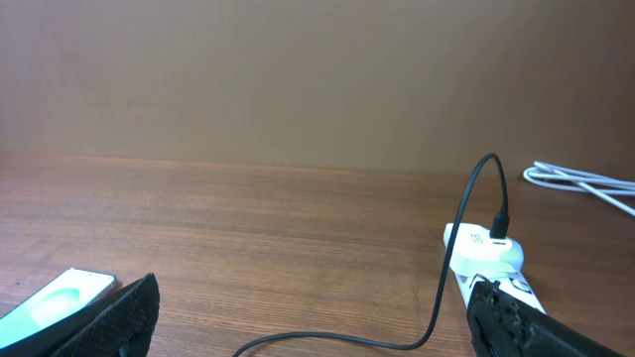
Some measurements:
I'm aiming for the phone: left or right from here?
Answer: left
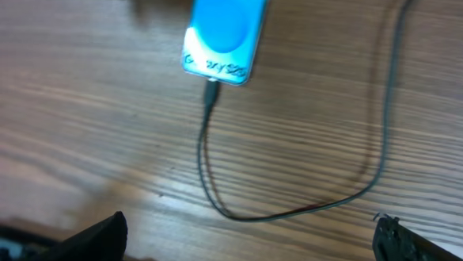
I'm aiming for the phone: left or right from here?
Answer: left
